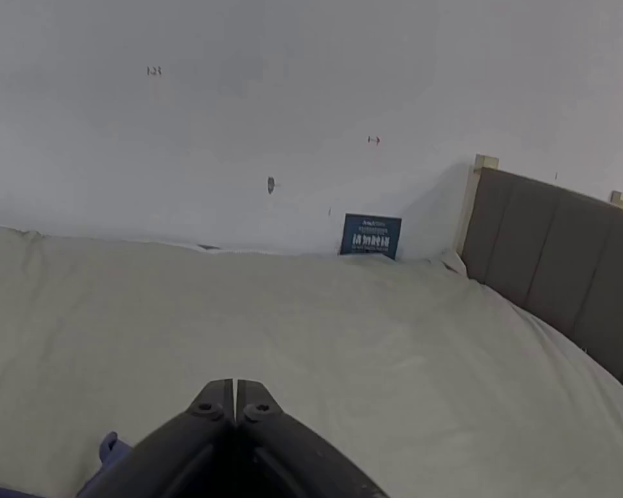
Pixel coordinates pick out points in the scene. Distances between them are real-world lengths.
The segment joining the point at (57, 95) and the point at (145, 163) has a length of 13.1 inches.
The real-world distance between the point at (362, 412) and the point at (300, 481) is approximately 16.6 inches.
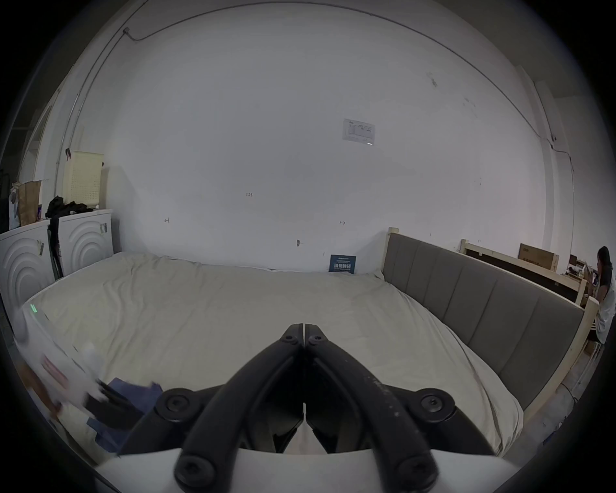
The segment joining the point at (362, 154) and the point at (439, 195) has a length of 28.1 inches.
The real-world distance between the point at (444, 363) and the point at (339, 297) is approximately 20.8 inches.
